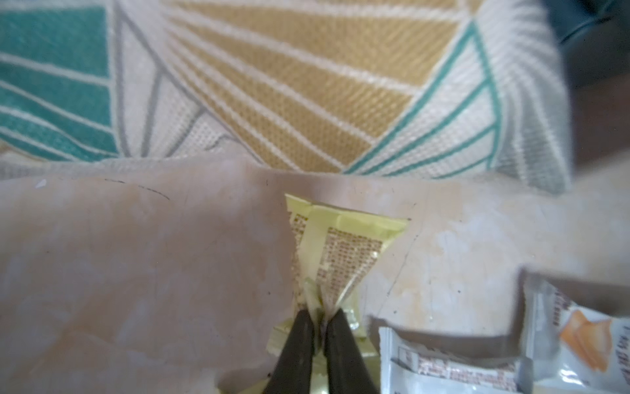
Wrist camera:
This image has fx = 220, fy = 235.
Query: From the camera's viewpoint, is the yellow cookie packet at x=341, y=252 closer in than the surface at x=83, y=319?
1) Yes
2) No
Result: 1)
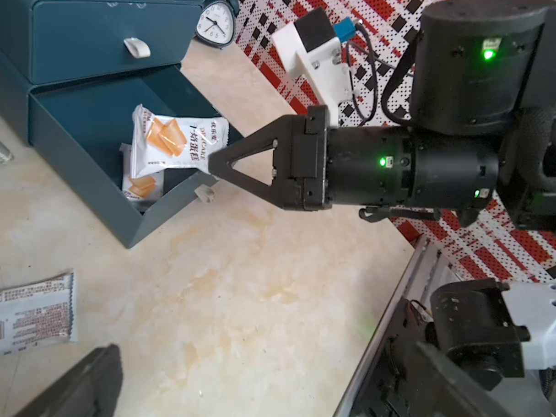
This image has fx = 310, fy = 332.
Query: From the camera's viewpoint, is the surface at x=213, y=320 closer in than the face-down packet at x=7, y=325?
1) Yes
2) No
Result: 2)
